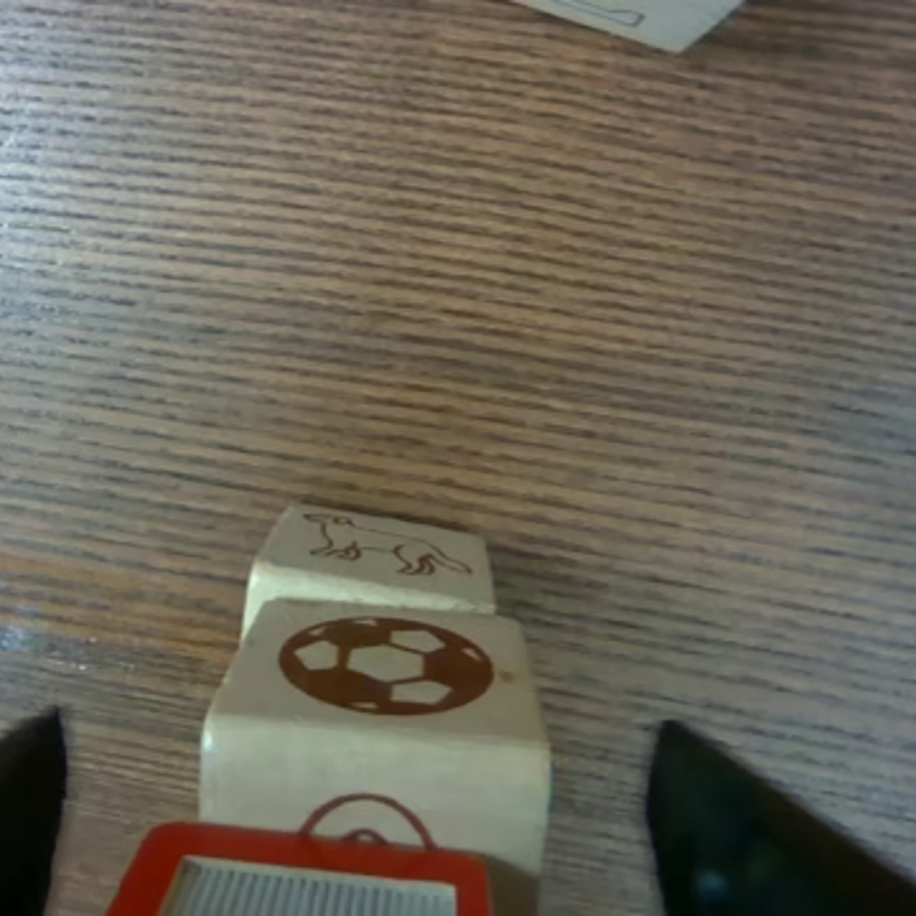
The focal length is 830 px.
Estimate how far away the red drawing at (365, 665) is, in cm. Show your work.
Actual size ≈ 2.2 cm
Endpoints: (281, 665), (492, 665)
Apparent size = 492 - 281 = 211 px
Depth = focal length * actual size / apparent size = 830 * 2.2 / 211 = 8.7 cm
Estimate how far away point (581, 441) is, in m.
0.124
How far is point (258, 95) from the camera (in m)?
0.117
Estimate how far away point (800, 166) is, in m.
0.112
